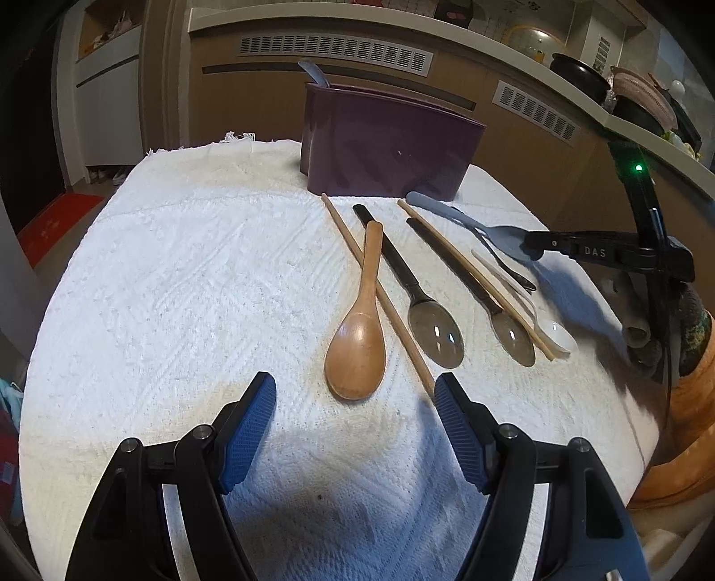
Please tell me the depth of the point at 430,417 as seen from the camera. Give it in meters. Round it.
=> 0.13 meters or so.
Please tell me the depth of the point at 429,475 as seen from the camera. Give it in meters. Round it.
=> 0.11 meters or so.
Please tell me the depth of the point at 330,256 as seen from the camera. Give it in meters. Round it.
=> 0.19 meters or so.
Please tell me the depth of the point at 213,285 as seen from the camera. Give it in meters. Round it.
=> 0.16 meters or so.
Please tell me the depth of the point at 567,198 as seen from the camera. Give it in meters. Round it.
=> 0.67 meters or so.
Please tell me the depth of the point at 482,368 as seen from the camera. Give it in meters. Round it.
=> 0.16 meters or so.
